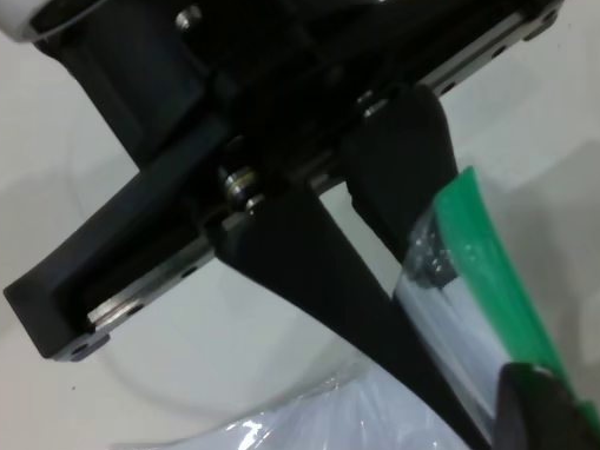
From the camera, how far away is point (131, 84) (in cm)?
13.3

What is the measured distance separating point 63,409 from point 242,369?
0.093 meters

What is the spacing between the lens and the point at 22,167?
1.478 ft

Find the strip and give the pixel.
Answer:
(492, 283)

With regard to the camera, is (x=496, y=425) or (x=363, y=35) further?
(x=363, y=35)

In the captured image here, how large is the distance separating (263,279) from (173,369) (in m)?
0.179

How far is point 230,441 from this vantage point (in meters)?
0.266

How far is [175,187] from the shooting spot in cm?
13.1

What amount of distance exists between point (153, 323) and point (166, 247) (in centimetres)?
18.7

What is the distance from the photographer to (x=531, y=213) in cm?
25.9

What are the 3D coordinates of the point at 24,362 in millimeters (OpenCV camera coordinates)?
(-133, 66, 349)

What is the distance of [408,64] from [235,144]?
0.132 feet

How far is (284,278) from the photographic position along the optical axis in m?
0.134

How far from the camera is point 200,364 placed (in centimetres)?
29.4

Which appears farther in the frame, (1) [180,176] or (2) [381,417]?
(2) [381,417]

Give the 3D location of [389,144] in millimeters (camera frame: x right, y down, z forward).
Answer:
(18, -16, 140)

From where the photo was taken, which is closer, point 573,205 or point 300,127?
point 300,127

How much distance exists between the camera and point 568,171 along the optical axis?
0.855 feet
